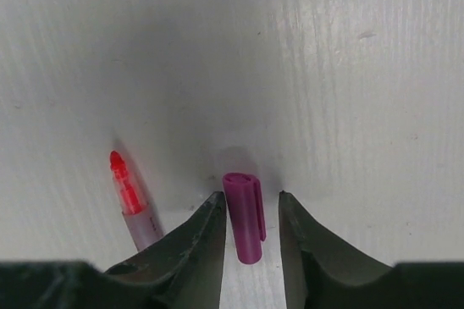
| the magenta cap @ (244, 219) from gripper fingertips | 0.9 centimetres. |
